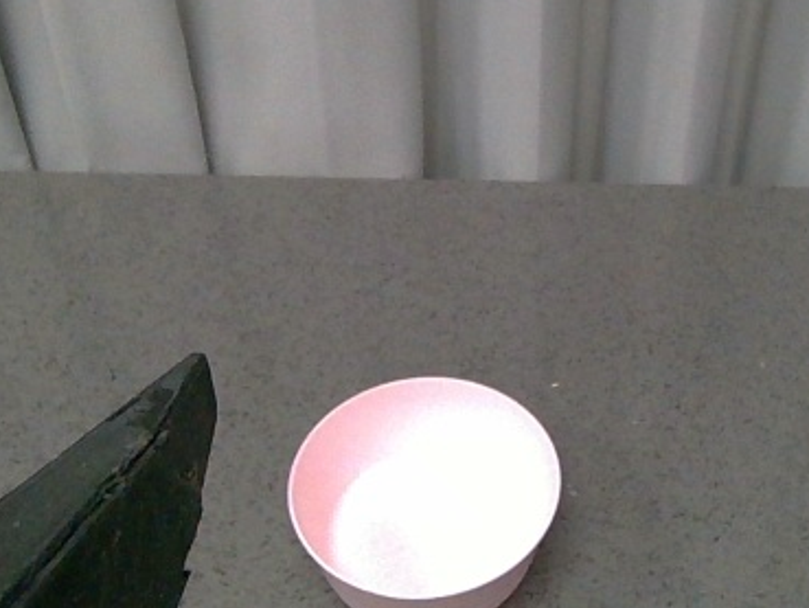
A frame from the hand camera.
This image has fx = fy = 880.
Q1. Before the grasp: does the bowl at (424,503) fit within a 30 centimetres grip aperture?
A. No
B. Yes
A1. B

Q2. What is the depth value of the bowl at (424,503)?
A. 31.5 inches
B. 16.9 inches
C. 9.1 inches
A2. B

